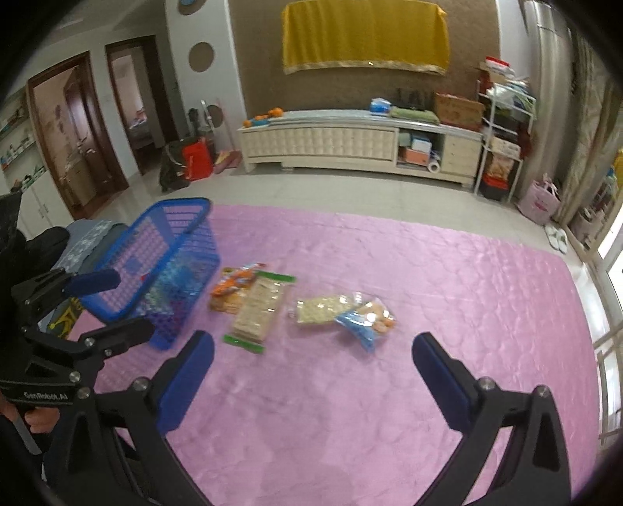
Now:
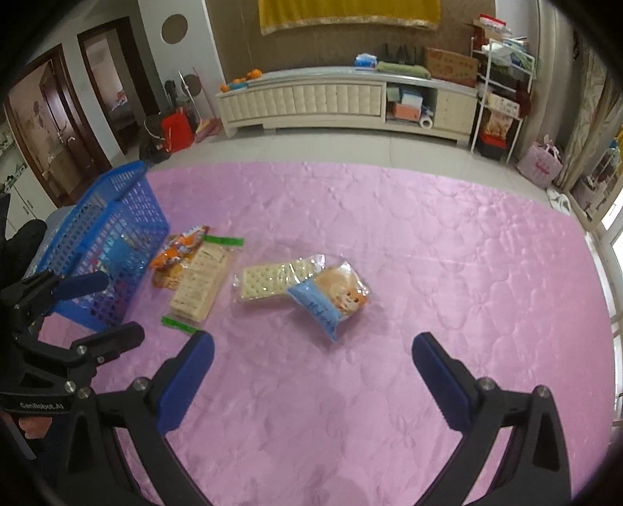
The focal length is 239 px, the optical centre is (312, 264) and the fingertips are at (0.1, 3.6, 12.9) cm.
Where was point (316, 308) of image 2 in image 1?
[358, 331]
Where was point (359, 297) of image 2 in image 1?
[388, 323]
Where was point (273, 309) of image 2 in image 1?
[322, 331]
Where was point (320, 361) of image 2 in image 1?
[359, 370]
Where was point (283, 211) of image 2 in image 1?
[324, 255]
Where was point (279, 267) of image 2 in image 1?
[327, 300]
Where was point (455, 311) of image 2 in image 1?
[455, 333]
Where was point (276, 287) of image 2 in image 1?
[326, 315]
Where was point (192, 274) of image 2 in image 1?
[252, 302]
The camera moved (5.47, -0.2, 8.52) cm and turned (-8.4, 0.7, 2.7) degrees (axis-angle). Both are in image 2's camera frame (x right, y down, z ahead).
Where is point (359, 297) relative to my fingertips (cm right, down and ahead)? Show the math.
Match in image 1: (388, 323)
Lens distortion: too large to triangulate
Depth by eye ≈ 22.2 cm
Right of the camera = (x - centre x) · depth / focal length = (359 - 312) · 22.2 / 239 = 4.4 cm
Down from the camera = (y - centre y) · depth / focal length = (297 - 264) · 22.2 / 239 = 3.1 cm
From the fingertips = (right, down, depth) - fingertips = (4.4, 3.1, 22.2) - (0.1, 3.6, 12.9) = (4.3, -0.5, 9.3) cm
Is that point where the fingertips would close? no
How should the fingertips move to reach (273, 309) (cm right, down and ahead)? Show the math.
Match in image 1: (322, 331)
Lens distortion: small
Corrected for the turn = (322, 331) rotated by (8.4, -0.7, -2.7) degrees = (321, 294)
Shift in x = 321 - 273 = 48 px
Pixels from centre = 321 - 312 = 9 px
Depth = (focal length · move right - pixels from centre · move ahead) / shift = (239 · 5.47 - 9 · 8.52) / 48 = (1307.33 - 76.68) / 48 = 1230.65 / 48 = 25.6 cm
Right of the camera = (x - centre x) · depth / focal length = (273 - 312) · 25.6 / 239 = -4.2 cm
Down from the camera = (y - centre y) · depth / focal length = (309 - 264) · 25.6 / 239 = 4.8 cm
From the fingertips = (right, down, depth) - fingertips = (-4.2, 4.8, 25.6) - (0.1, 3.6, 12.9) = (-4.3, 1.2, 12.7) cm
Is that point where the fingertips would close? no
